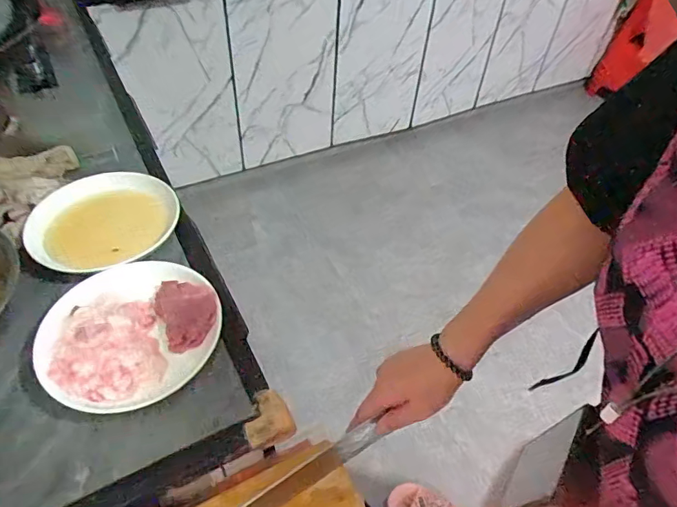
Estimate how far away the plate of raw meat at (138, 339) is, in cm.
53.5
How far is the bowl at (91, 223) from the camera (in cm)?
63.5
